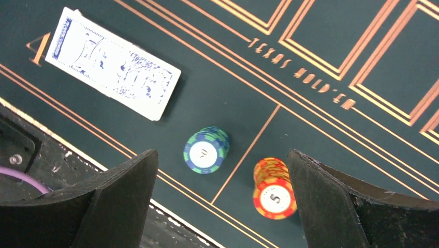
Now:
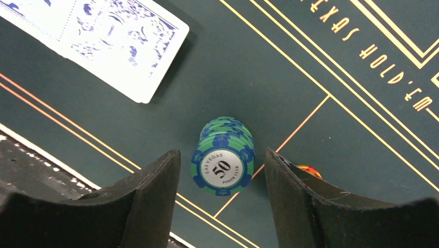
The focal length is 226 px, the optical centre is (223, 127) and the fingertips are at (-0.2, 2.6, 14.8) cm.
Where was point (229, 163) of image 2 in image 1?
[207, 150]
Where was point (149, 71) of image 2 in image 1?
[158, 99]
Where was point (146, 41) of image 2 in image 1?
[155, 82]
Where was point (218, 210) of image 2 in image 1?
[214, 196]
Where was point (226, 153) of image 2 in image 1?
[204, 143]
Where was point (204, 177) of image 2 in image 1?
[193, 161]
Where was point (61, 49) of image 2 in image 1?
[107, 92]
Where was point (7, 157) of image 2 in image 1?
[71, 166]
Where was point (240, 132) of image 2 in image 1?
[215, 131]
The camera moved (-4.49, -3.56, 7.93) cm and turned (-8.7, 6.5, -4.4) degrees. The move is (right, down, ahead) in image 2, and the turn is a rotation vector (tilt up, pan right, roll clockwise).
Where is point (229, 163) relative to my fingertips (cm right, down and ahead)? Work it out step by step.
In image 1: (207, 150)
Lens distortion: small
With the camera's turn undone = (207, 150) rotated by (8.7, -6.5, 4.4) degrees = (181, 113)
Shift in y = 113 - 163 = -50 px
Pixels from centre = 113 - 127 = -14 px
Depth = (focal length · move down - pixels from centre · move ahead) / shift = (226 · (-3.56) - (-14) · 7.93) / (-50) = (-804.56 - (-111.02)) / (-50) = -693.54 / (-50) = 13.9 cm
Right of the camera = (x - centre x) · depth / focal length = (229 - 223) · 13.9 / 226 = 0.4 cm
Down from the camera = (y - centre y) · depth / focal length = (163 - 127) · 13.9 / 226 = 2.2 cm
Offset = (right, down, depth) - fingertips = (0.4, 2.2, 13.9) - (-0.2, 2.6, 14.8) = (0.6, -0.4, -0.9) cm
Is that point where the fingertips would close? yes
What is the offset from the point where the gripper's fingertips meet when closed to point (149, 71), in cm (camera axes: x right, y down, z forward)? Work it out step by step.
In image 1: (158, 99)
Lens distortion: small, but the shift is too small to rely on once the turn is undone
Estimated depth ≈ 15.7 cm
Right of the camera = (x - centre x) · depth / focal length = (149 - 223) · 15.7 / 226 = -5.1 cm
Down from the camera = (y - centre y) · depth / focal length = (71 - 127) · 15.7 / 226 = -3.9 cm
Offset = (right, down, depth) - fingertips = (-5.1, -3.9, 15.7) - (-0.2, 2.6, 14.8) = (-4.9, -6.5, 0.9) cm
Is that point where the fingertips would close? no
